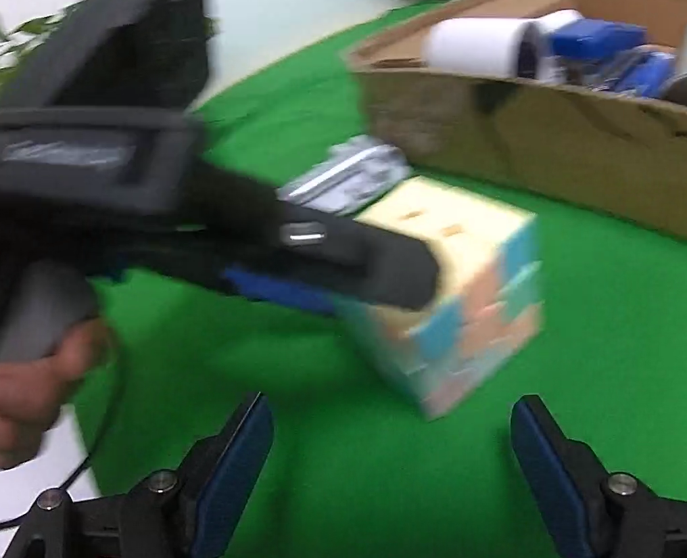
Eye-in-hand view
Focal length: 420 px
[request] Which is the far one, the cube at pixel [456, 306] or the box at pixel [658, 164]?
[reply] The box is more distant.
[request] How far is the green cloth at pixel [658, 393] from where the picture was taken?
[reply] Around 11.2 centimetres.
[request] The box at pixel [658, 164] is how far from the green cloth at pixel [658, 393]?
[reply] Approximately 9.9 centimetres.
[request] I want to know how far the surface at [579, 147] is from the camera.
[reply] 16.7 centimetres from the camera.
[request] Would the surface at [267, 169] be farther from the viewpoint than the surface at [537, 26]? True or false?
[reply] True
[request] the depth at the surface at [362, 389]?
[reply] About 16.8 centimetres.
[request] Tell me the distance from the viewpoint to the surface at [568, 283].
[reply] Roughly 16.3 centimetres.
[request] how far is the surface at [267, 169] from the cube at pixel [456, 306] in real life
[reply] It comes to 29.7 centimetres.
